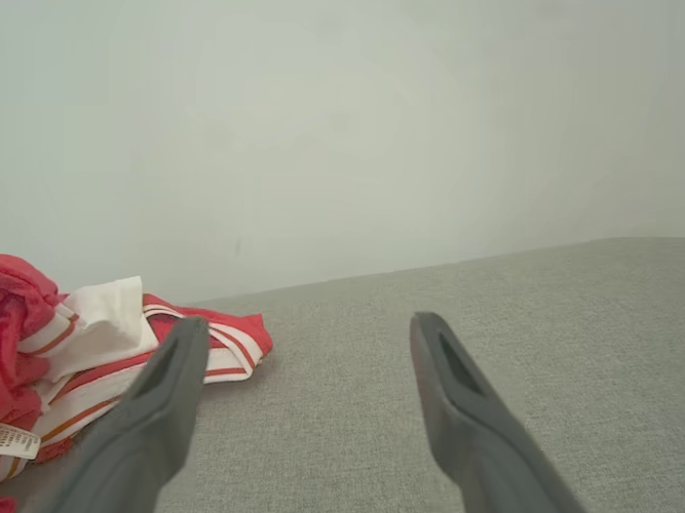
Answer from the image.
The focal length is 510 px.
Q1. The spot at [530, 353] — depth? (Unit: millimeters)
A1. 315 millimeters.

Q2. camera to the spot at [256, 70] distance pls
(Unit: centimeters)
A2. 56.6 centimeters.

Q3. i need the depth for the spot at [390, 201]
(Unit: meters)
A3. 0.610 meters.

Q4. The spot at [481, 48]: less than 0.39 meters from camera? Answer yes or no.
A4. No.

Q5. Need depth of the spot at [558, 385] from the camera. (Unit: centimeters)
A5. 28.3 centimeters.

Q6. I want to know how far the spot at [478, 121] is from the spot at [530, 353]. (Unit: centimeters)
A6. 34.0 centimeters.

